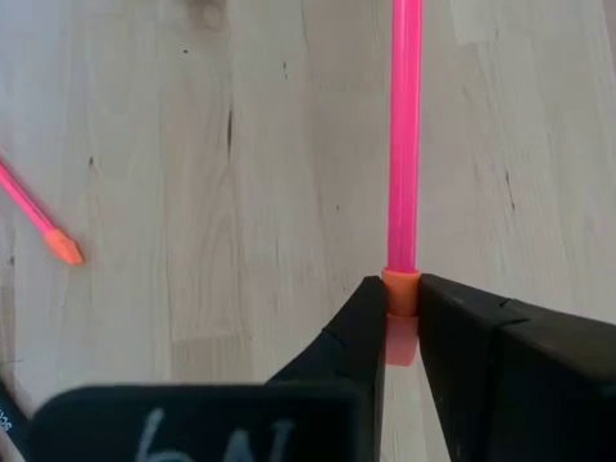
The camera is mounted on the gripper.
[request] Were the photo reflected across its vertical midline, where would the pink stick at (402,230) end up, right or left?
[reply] left
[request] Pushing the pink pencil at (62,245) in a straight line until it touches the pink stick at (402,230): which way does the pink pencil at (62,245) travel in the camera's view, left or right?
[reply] right
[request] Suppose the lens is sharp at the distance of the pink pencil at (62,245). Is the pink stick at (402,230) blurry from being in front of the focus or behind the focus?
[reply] in front of the focus
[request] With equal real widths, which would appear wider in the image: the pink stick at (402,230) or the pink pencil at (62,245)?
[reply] the pink stick
